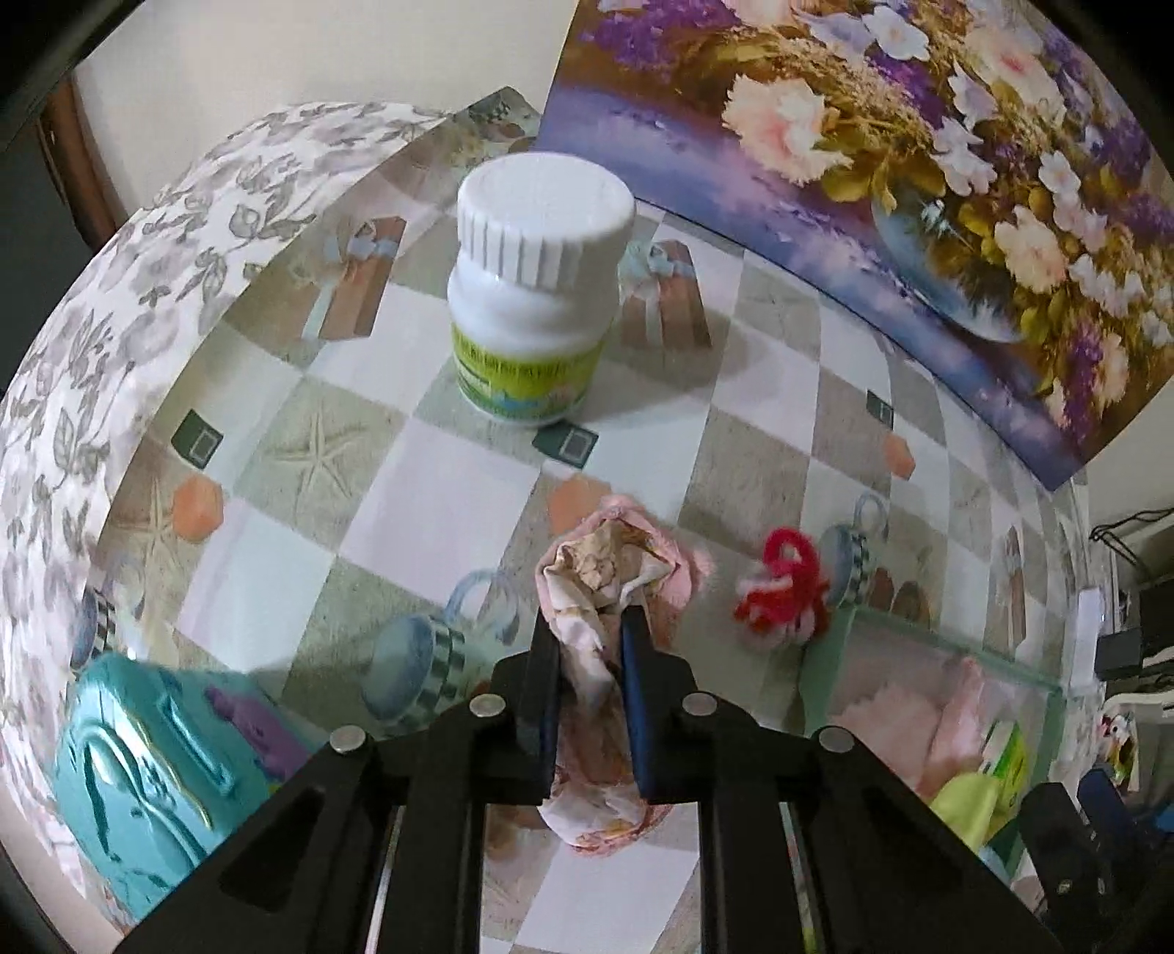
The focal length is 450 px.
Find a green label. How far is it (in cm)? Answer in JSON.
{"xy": [511, 389], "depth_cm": 15.2}
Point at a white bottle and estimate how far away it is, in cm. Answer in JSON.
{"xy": [544, 223], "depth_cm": 9.6}
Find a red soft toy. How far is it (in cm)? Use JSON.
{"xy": [780, 604], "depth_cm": 16.1}
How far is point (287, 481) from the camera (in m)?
0.160
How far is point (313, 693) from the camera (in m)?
0.138
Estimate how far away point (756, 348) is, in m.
0.229
